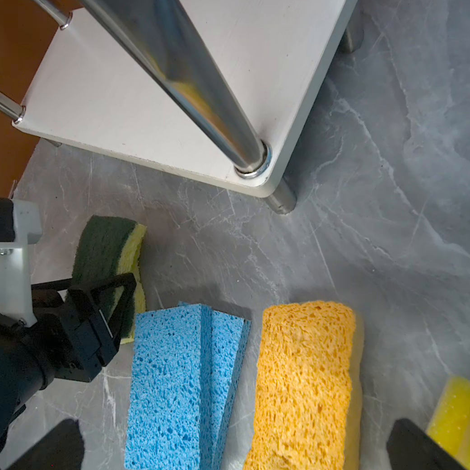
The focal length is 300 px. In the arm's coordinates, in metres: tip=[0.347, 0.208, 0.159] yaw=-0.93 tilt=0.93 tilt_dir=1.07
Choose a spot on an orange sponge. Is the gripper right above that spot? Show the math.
Orange sponge: pixel (304, 411)
Spot straight below the gripper: (309, 411)
Offset right in the image: about -0.004 m
Offset up in the image: about 0.000 m
Image right, in the arm's axes = (cos(yaw), sin(yaw)) = (cos(-0.93), sin(-0.93)) = (0.598, -0.802)
Image up, in the arm's axes = (-sin(yaw), cos(yaw)) = (0.802, 0.598)
Move = offset right * image right + offset up * image up = -0.004 * (0.598, -0.802) + 0.000 * (0.802, 0.598) = (-0.002, 0.003) m
New position = tip + move = (0.347, 0.208) + (-0.002, 0.003) = (0.345, 0.211) m
Length of the move = sqrt((-0.002)^2 + 0.003^2) = 0.004 m
Lined up (within 0.02 m)? 0.004 < 0.02, so yes
